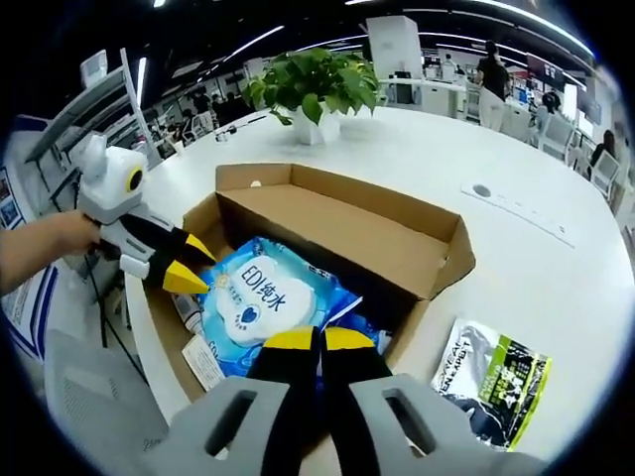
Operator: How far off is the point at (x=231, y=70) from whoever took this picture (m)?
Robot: 4.349
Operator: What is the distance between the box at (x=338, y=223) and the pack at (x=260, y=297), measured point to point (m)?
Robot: 0.114
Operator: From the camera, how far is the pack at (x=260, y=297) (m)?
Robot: 0.156
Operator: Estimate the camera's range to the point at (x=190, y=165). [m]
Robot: 0.766
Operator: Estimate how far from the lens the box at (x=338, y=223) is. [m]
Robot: 0.224
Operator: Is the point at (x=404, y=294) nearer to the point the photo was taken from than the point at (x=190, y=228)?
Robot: Yes
